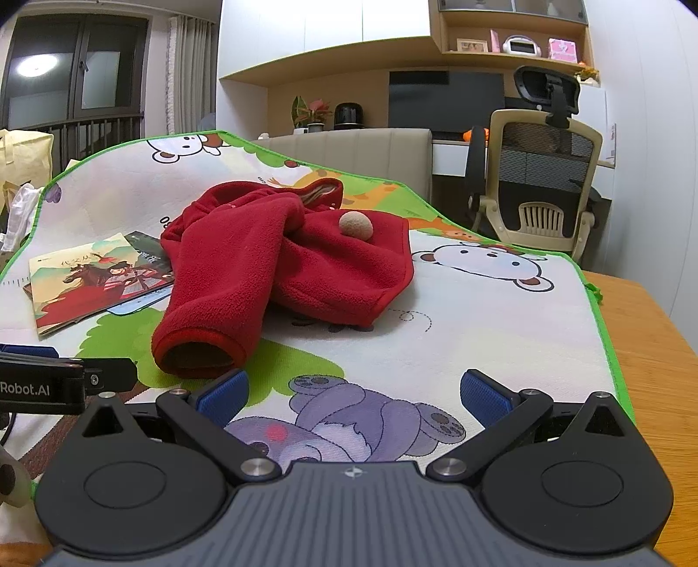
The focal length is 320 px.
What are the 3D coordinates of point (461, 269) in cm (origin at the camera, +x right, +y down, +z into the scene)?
(14.6, -3.6, 42.1)

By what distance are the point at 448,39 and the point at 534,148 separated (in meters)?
1.190

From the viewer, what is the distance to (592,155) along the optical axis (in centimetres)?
88.1

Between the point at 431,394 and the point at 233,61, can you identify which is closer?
the point at 431,394

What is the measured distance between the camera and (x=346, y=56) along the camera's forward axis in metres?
1.563

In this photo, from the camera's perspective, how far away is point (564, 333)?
258mm

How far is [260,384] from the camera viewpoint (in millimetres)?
204

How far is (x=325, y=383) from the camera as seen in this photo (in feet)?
0.678

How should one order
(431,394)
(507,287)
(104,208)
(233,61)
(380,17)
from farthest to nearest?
(233,61) → (380,17) → (104,208) → (507,287) → (431,394)

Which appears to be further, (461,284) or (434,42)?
(434,42)

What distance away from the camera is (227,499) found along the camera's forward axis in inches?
1.84

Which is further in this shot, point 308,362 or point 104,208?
point 104,208

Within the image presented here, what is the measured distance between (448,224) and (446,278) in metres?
0.504

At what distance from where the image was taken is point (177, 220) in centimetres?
51.1

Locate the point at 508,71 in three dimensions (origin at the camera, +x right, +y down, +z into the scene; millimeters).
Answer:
(933, -1355, 1452)

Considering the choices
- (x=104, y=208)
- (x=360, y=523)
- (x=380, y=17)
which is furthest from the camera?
(x=380, y=17)

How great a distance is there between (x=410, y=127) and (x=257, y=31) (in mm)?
1226

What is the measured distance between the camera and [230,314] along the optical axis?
18.7 cm

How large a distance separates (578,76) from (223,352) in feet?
6.713

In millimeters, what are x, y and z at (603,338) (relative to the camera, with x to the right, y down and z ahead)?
(238, 40, 241)

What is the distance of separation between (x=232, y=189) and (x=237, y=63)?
6.169 ft

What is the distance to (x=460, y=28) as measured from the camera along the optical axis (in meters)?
1.440

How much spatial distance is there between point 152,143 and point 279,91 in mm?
1928
